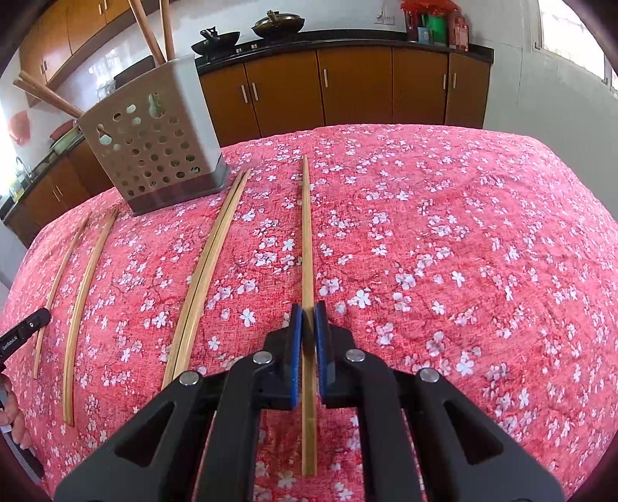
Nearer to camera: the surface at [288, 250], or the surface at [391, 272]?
The surface at [391, 272]
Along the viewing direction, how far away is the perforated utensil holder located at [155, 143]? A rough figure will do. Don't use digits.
Seventeen centimetres
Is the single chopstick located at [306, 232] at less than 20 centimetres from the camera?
Yes
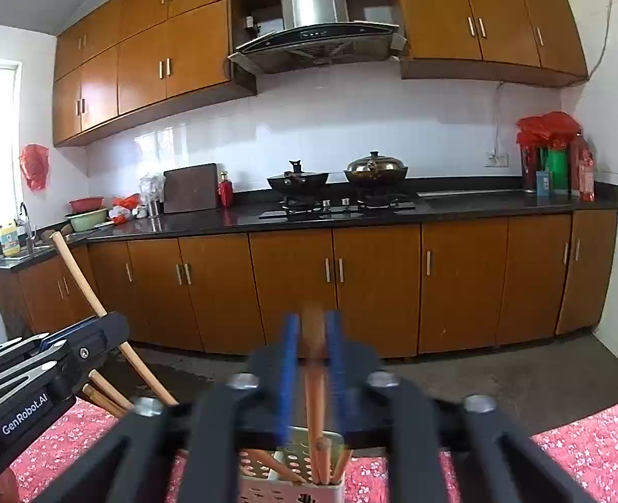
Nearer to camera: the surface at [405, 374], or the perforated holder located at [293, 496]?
The perforated holder located at [293, 496]
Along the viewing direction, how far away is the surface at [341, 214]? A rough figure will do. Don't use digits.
One hundred thirty-seven centimetres
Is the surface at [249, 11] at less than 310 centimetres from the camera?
Yes
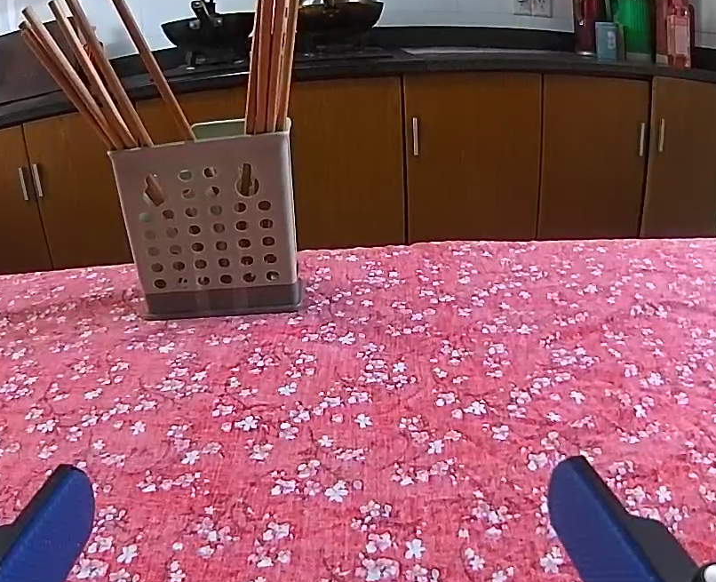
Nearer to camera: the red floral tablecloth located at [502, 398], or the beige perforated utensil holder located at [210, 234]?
The red floral tablecloth
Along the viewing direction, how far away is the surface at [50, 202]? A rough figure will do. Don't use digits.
One hundred fifty centimetres
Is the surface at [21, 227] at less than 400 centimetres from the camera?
Yes
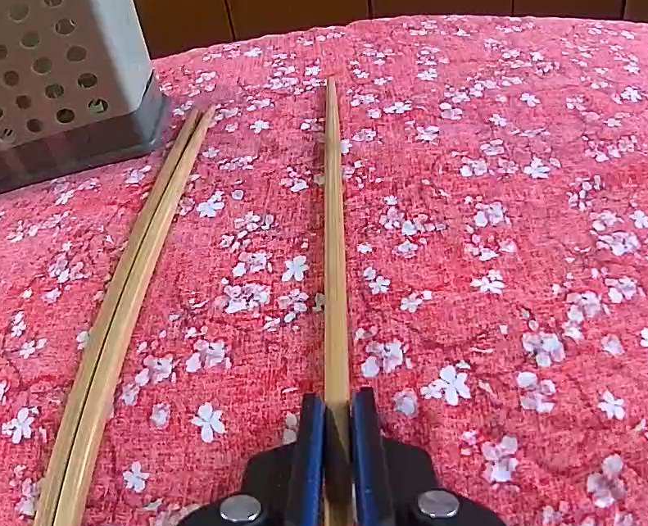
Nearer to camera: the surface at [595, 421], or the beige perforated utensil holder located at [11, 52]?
The surface at [595, 421]
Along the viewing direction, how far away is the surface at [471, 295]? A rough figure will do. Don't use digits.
Fifteen centimetres
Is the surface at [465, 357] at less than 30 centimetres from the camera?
Yes
